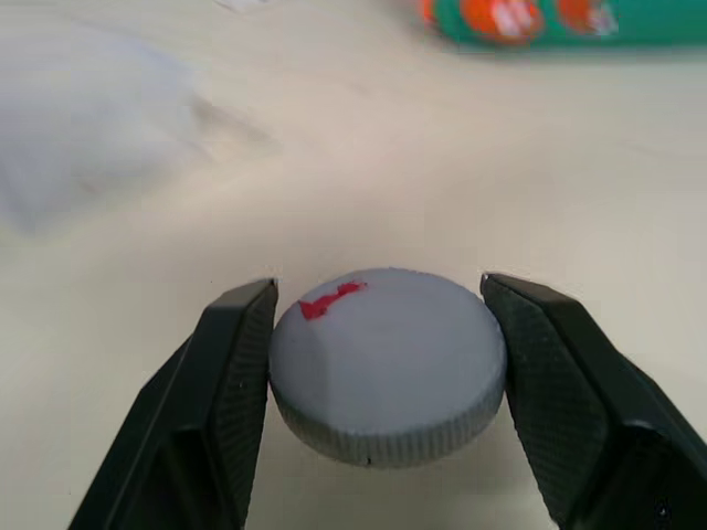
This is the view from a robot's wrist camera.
The distance between the lens and pixel (325, 342) is 83mm.
The grey lid at (386, 366) lies at a distance from pixel (407, 438) of about 13mm.
Measured in 3D, the distance from pixel (534, 284) to pixel (384, 351) is 32mm.
Along the camera's viewing axis, the grey lid at (386, 366) is 77mm out.
The distance between the lens and pixel (557, 498) is 66mm.
Seen from the camera, pixel (255, 380) lies at a depth of 76mm.
